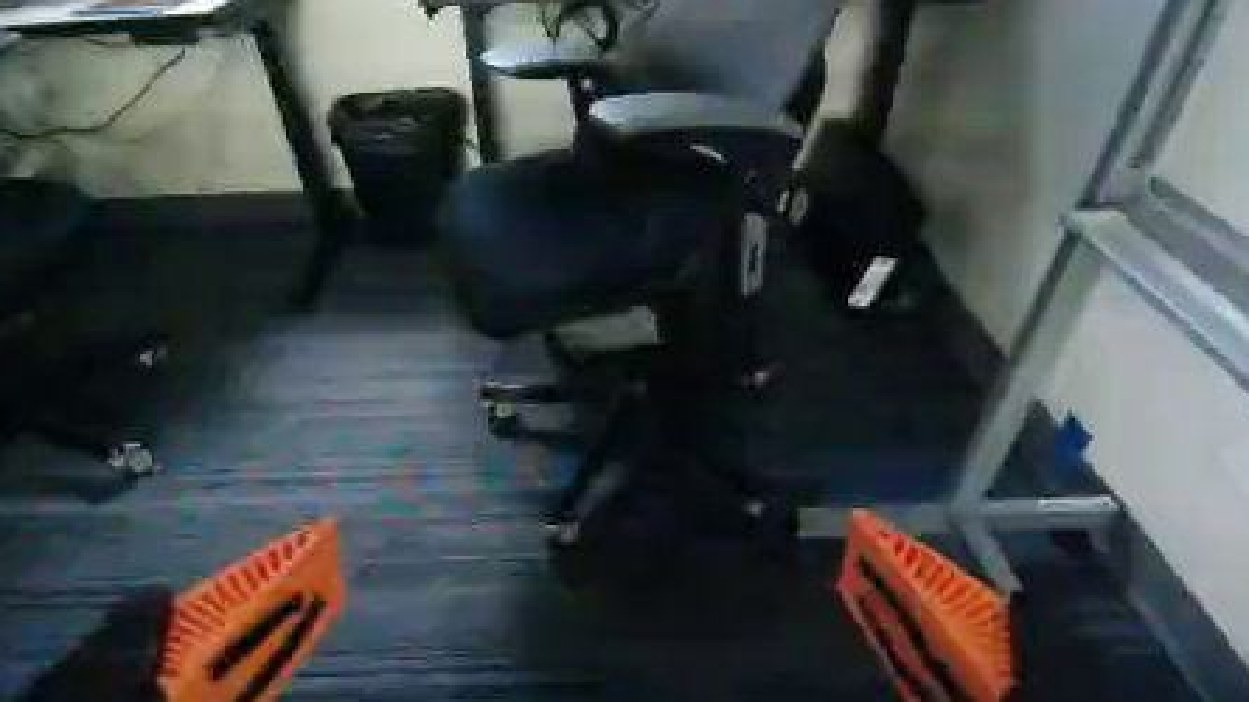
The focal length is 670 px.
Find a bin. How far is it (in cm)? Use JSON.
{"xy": [399, 164], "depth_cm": 187.2}
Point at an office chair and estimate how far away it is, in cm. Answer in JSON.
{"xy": [632, 214], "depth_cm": 102.3}
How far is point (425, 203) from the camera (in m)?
1.969
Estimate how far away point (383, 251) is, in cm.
203.1
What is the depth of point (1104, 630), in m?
1.048
